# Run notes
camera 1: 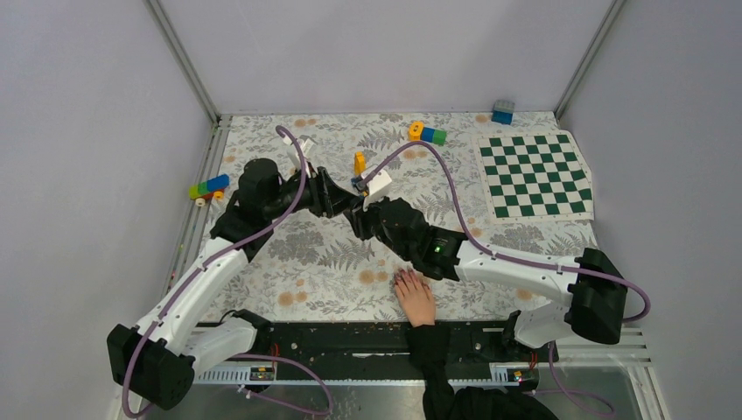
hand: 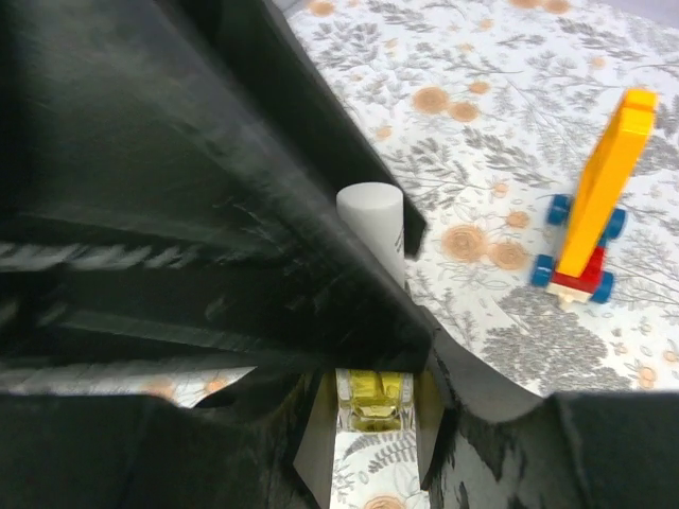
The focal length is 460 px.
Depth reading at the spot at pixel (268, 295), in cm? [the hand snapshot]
roughly 8.0 centimetres
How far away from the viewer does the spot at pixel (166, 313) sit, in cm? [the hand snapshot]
roughly 8.2 centimetres
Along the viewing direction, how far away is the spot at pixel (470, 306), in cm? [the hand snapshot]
roughly 38.3 centimetres
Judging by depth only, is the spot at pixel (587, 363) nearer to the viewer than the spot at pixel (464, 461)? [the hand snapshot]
no
